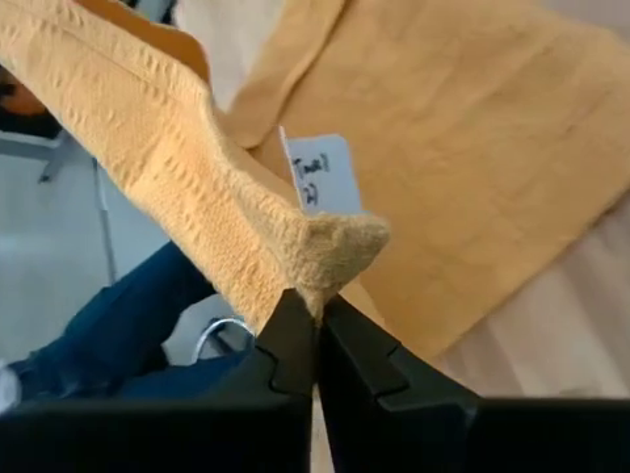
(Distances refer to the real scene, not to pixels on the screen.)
What's the distance between the spot at (481,306) and the spot at (99,188)?

233.0 cm.

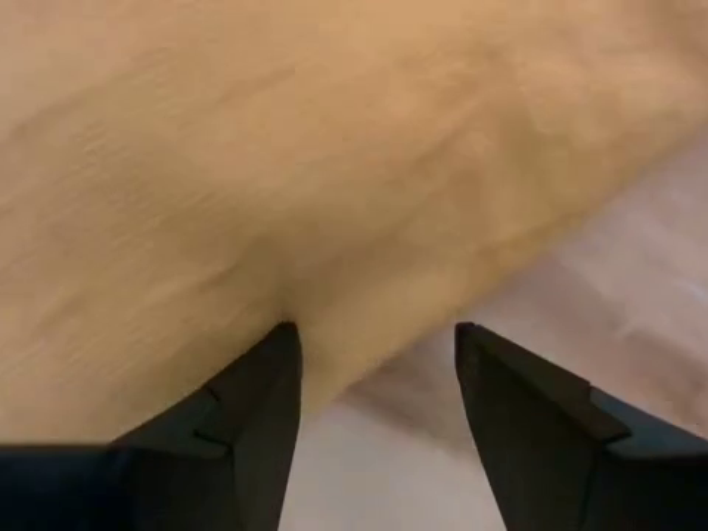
What's the distance between the spot at (98,434) and the spot at (98,196)?

5.1 cm.

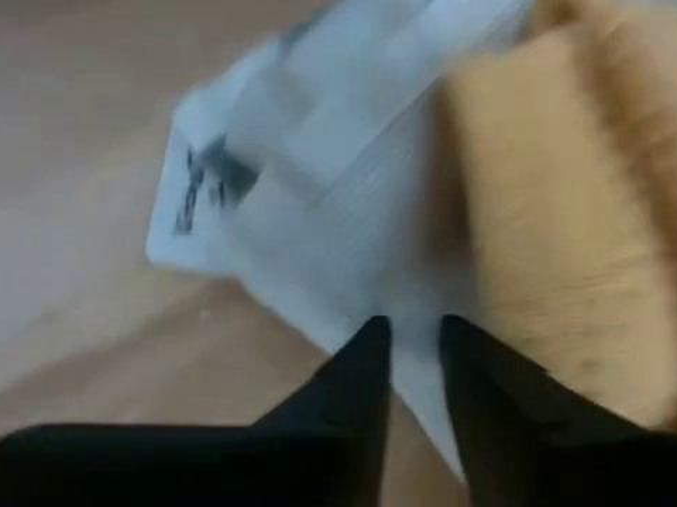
What's the distance between the spot at (54,231) and the spot at (74,155)?

2.4 cm.

